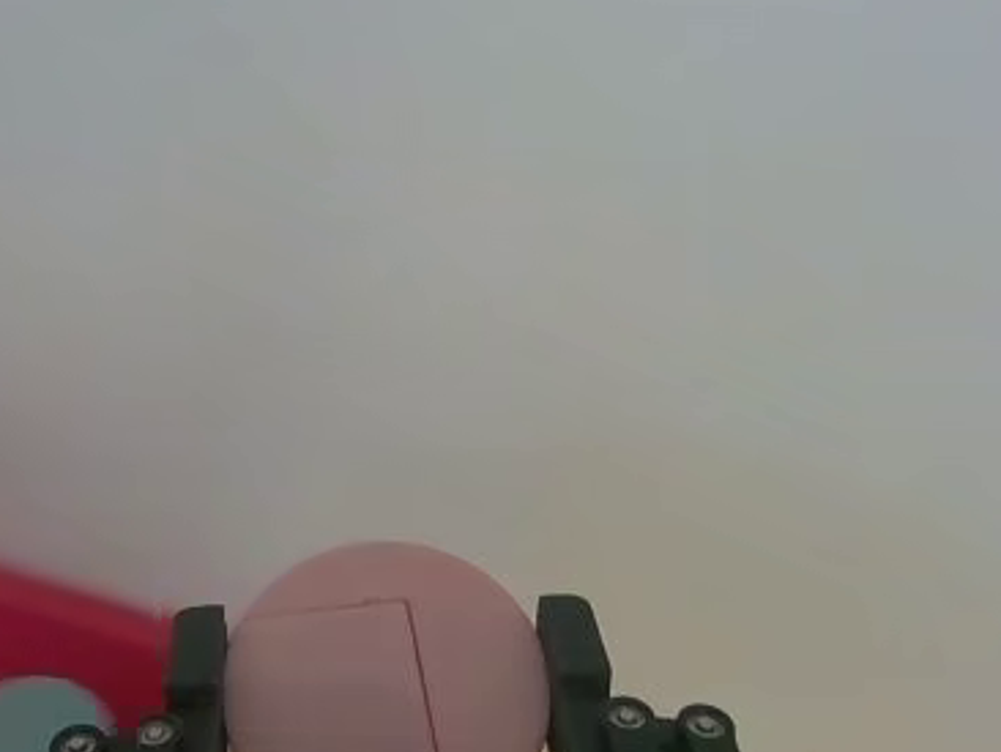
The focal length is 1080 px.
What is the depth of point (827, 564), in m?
0.296
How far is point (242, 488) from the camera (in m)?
0.375
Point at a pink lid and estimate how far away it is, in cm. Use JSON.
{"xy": [386, 690], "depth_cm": 16.0}
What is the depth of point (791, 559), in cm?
30.0
